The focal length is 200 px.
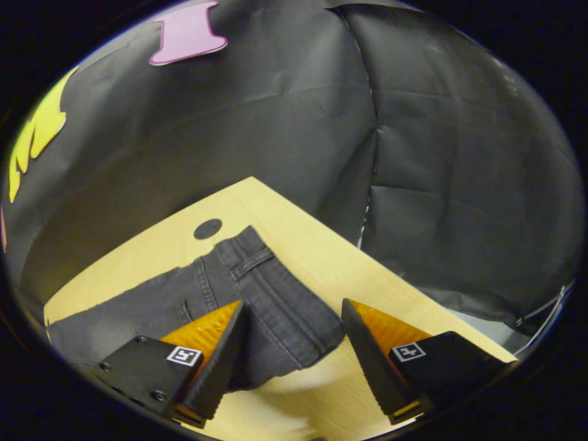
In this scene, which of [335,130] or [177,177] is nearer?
[177,177]

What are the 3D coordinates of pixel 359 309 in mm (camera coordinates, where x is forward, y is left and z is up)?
(119, -46, -71)

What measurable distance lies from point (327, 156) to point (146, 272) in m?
0.488

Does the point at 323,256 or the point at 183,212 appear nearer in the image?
the point at 323,256

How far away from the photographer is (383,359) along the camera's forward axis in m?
0.063

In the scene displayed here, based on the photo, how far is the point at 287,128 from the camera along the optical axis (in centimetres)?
41.2

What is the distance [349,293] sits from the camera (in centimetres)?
15.6

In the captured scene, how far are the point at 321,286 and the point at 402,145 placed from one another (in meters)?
0.504

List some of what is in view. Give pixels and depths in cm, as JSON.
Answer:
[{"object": "wooden table", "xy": [326, 257], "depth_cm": 19.8}, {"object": "dark grey jeans", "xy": [265, 293], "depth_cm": 17.3}]

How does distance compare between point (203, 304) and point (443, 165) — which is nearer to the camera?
point (203, 304)

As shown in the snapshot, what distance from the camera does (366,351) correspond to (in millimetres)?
81

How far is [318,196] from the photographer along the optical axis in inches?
20.56

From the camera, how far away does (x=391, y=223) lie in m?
0.612

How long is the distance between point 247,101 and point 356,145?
30.9 cm

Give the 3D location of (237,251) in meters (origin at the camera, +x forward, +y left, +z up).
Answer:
(0.233, 0.070, -0.043)

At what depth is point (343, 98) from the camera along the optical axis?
394mm

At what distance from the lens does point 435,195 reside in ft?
1.532

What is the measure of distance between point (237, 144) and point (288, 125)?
12.7 centimetres
